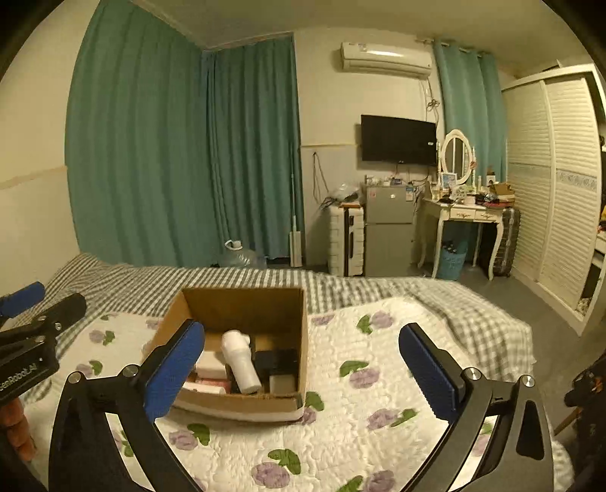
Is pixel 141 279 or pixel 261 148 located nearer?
pixel 141 279

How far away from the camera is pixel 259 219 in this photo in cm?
230.6

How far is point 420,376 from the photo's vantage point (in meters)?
0.076

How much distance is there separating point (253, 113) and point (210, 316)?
7.151 feet

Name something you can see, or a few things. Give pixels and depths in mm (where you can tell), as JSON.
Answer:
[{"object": "open cardboard box", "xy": [242, 305], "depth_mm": 387}, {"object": "water jug", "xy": [242, 256]}, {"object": "quilt", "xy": [379, 379], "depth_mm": 314}, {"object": "white bottle", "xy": [241, 361], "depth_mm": 308}, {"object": "dressing table", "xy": [468, 214], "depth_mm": 1550}, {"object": "wardrobe", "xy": [549, 189]}]

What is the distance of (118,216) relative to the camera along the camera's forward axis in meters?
1.031

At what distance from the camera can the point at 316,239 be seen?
7.496ft

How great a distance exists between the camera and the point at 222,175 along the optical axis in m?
2.170

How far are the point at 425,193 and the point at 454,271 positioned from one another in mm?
754

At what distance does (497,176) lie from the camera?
170.5 centimetres

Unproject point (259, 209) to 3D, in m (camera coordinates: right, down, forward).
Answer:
(-0.435, -0.445, 2.277)

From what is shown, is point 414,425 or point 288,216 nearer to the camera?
point 414,425

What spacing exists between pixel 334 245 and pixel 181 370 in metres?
1.779

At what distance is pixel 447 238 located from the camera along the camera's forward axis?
1.937 meters

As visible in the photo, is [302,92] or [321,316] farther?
[302,92]

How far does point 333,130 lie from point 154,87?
5.157 ft

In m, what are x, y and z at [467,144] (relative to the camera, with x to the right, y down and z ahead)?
(1.548, -1.036, 1.621)

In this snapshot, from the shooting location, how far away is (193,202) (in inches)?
73.25
